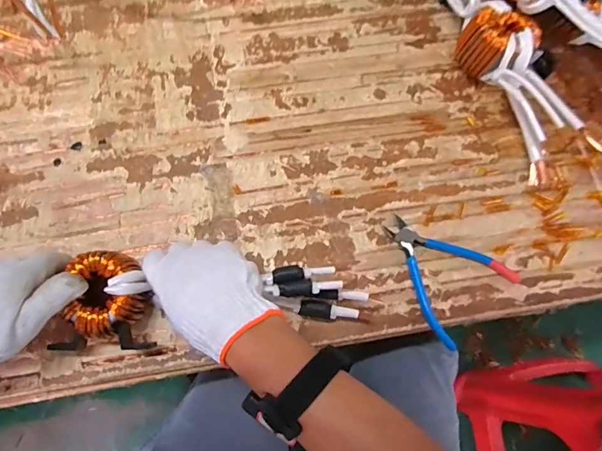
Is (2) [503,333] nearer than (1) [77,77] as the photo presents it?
No

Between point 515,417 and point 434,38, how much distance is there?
2.724 ft

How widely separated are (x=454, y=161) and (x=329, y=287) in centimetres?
25.1

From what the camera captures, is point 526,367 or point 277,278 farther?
point 526,367

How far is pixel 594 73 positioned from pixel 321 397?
588 millimetres

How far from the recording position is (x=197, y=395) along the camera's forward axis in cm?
52.6

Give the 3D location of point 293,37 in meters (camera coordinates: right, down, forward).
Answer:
(-0.013, -0.257, 0.594)

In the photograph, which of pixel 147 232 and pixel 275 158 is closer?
pixel 147 232

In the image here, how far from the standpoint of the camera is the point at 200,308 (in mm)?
349

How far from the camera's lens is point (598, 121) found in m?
0.604

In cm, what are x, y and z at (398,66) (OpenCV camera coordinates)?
(12.7, -21.2, 59.7)

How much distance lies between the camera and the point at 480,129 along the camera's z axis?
1.893ft

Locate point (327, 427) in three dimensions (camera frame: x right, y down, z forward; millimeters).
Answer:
(17, 137, 294)

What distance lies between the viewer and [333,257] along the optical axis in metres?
0.496

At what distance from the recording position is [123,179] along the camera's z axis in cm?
49.8

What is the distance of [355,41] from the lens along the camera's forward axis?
602 mm

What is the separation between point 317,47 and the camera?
59.1 cm

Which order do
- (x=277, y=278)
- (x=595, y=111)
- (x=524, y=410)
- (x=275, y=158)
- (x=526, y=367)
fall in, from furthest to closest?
(x=526, y=367) > (x=524, y=410) > (x=595, y=111) > (x=275, y=158) > (x=277, y=278)

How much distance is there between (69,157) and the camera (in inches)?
19.63

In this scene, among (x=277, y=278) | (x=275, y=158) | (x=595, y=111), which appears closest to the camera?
(x=277, y=278)

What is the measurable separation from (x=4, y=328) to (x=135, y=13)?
1.488ft

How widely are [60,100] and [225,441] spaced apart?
1.525 ft

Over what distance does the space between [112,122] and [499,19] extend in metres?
0.488
